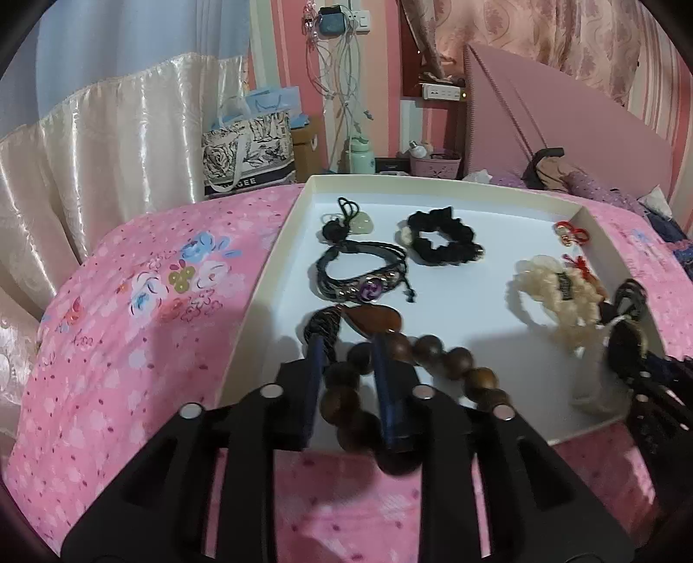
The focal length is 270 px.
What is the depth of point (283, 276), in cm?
19.5
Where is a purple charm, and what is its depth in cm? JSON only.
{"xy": [371, 288], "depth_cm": 17.8}
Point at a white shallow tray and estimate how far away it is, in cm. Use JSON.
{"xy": [470, 305], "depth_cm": 17.8}
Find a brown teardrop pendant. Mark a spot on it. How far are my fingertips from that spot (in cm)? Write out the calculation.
Where the fingertips would meet: at (345, 346), depth: about 13.1 cm
Brown teardrop pendant: at (371, 319), depth: about 16.5 cm
Forward = object depth - fingertip depth = 16.5 - 13.1 = 3.4 cm
Right of the fingertips: about 1.6 cm
Down from the fingertips: about -0.8 cm
Straight-line distance = sqrt(forward^2 + right^2 + down^2) = sqrt(3.4^2 + 1.6^2 + (-0.8)^2) = 3.8 cm
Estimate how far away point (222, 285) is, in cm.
20.2
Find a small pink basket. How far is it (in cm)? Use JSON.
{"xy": [444, 163], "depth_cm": 87.9}
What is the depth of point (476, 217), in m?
0.251
